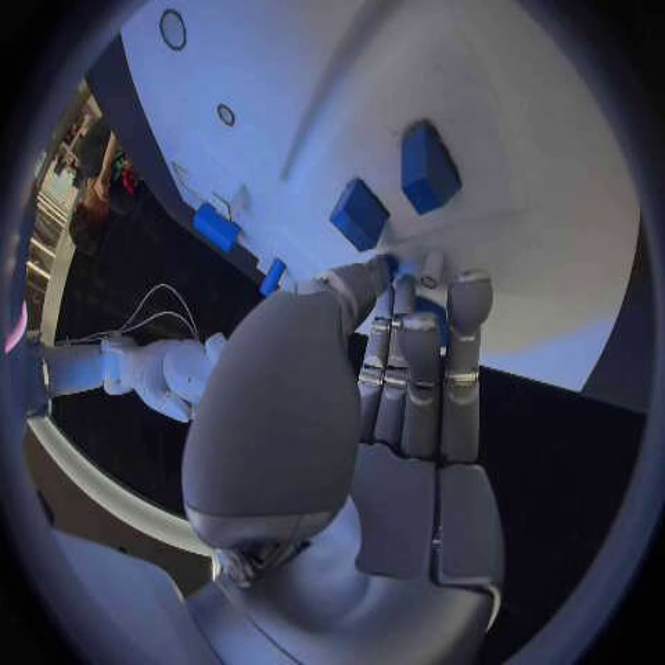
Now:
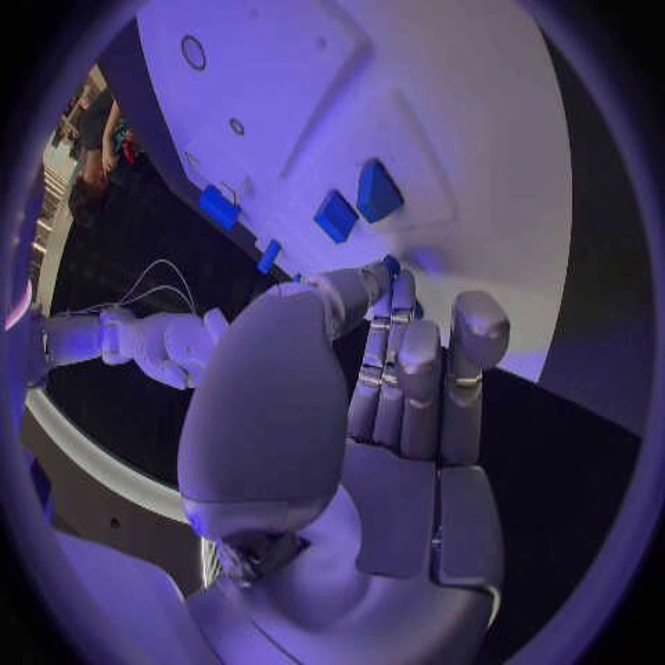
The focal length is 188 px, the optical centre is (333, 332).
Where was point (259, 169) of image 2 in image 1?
[256, 171]
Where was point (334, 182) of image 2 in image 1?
[357, 168]
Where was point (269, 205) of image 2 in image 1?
[270, 218]
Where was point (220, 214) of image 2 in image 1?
[217, 234]
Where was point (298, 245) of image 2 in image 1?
[305, 263]
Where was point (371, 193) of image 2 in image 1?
[427, 165]
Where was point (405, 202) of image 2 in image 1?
[462, 186]
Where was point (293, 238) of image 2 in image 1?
[299, 255]
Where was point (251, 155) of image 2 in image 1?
[245, 154]
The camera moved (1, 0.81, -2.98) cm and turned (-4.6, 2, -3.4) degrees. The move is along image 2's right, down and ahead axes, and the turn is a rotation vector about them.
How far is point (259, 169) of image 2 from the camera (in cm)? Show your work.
Same point in image 1: (256, 171)
Lens distortion: too large to triangulate
Depth by eye ~ 12.2 cm
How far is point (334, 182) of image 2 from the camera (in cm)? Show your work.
Same point in image 1: (357, 168)
Lens distortion: too large to triangulate
Depth by eye ~ 9.2 cm
